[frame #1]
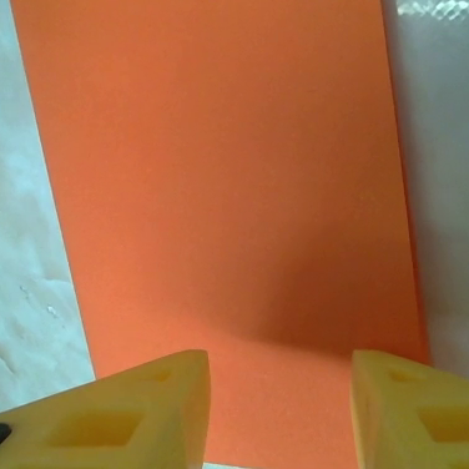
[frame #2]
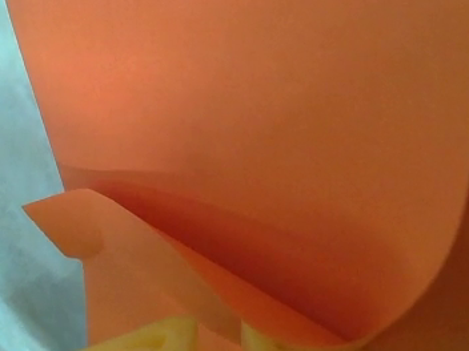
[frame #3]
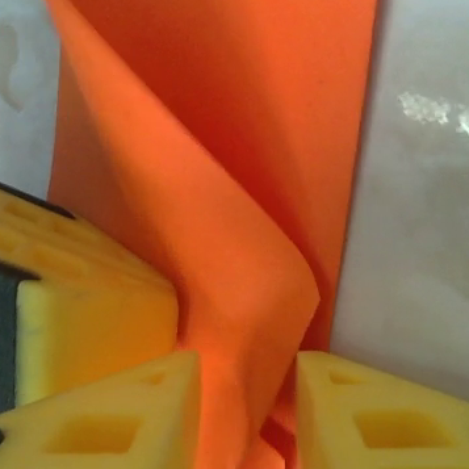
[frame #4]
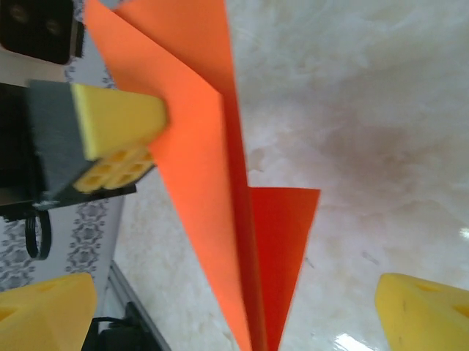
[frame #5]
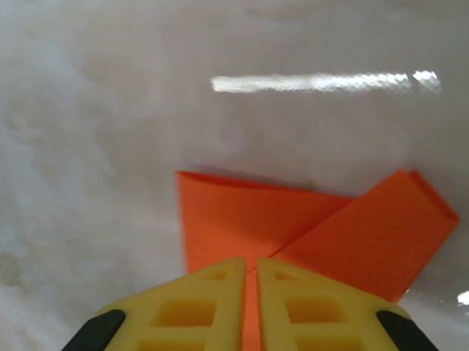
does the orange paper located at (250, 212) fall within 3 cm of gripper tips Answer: yes
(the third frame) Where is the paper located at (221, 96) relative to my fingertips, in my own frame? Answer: 0.5 cm to the left, 4.3 cm up, 3.0 cm forward
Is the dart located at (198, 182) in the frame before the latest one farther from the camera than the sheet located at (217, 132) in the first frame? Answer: yes
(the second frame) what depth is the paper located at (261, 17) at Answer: 6.4 cm
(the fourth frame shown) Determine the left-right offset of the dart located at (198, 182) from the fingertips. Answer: 1.6 cm to the left
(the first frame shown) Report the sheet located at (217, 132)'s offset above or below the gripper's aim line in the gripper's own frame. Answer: 3.9 cm up
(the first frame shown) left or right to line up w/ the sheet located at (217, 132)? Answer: left
